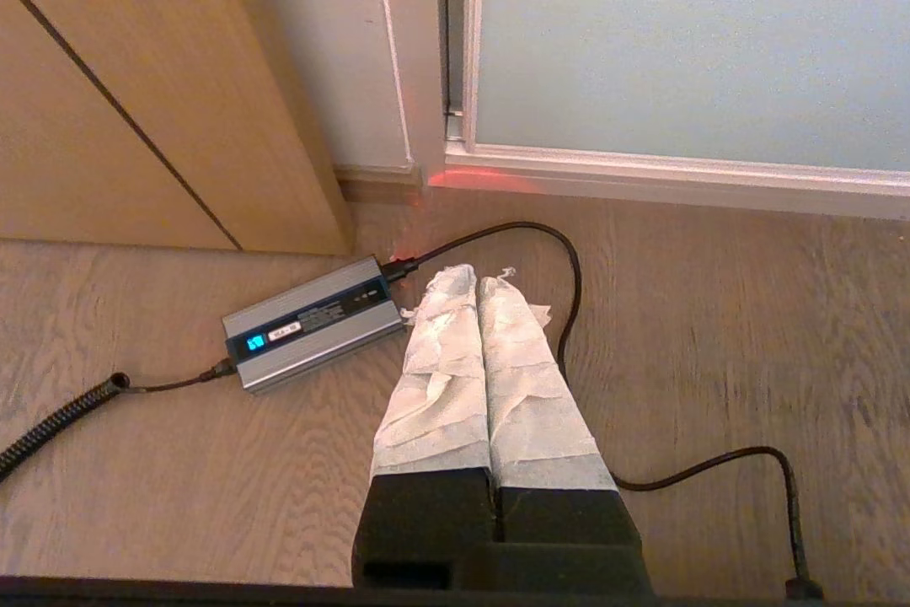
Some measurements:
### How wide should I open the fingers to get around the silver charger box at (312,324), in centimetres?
10.7 cm

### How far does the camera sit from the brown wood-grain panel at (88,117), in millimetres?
521 mm

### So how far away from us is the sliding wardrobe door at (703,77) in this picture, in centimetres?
60.3 cm

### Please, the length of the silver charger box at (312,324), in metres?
0.223 m

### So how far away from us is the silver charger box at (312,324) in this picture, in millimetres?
717 mm

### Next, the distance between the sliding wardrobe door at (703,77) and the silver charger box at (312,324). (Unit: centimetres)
54.3 cm

